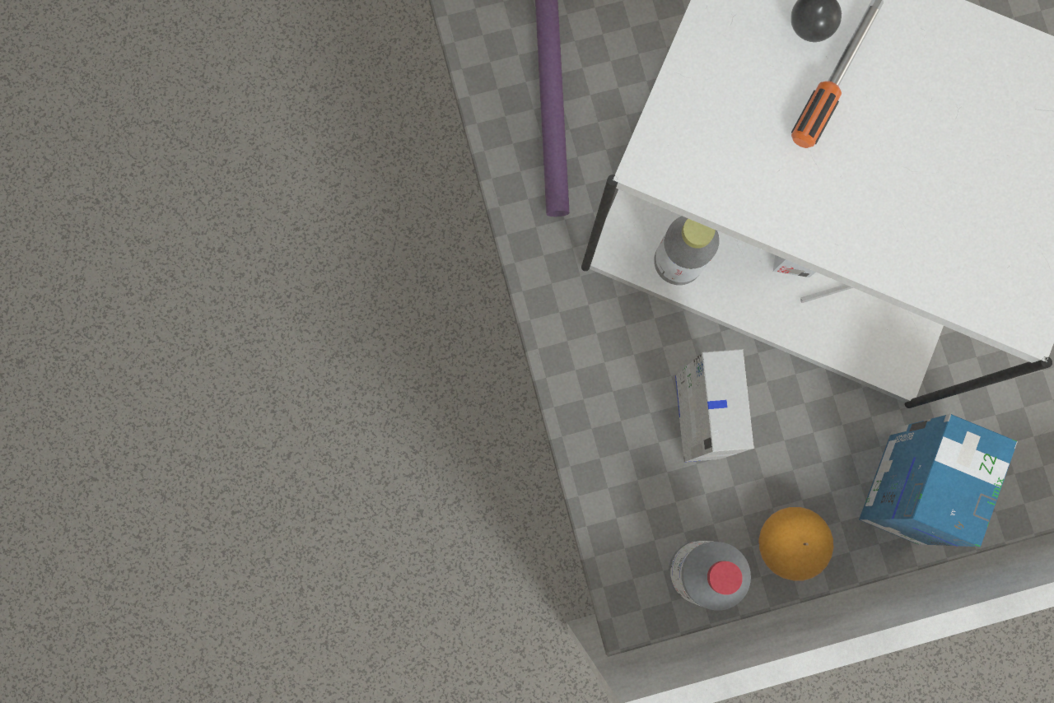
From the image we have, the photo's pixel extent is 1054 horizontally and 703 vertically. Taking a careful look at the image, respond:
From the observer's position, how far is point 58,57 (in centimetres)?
203.1

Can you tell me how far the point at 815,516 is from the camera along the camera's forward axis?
1173 millimetres

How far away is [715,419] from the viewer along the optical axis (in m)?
1.065

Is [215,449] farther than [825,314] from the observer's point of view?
Yes

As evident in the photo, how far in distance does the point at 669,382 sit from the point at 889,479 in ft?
0.791

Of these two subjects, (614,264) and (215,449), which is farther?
(215,449)

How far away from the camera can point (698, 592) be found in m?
1.100

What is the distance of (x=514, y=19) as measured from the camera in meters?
1.300

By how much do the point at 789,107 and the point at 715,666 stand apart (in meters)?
0.504

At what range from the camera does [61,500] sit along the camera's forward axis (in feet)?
6.300

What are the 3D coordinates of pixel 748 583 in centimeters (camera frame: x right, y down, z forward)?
(20.9, 21.8, 111.1)

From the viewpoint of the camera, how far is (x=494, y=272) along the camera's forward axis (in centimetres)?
199.0

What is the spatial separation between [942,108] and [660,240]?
0.359 meters

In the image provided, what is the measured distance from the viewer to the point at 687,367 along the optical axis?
116.3 cm

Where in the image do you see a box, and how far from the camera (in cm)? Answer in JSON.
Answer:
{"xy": [939, 481], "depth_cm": 106.9}

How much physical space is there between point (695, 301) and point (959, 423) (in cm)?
29.7

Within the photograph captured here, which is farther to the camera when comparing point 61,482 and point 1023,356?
point 61,482

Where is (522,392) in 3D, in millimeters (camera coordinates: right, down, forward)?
(-8, 68, 1961)
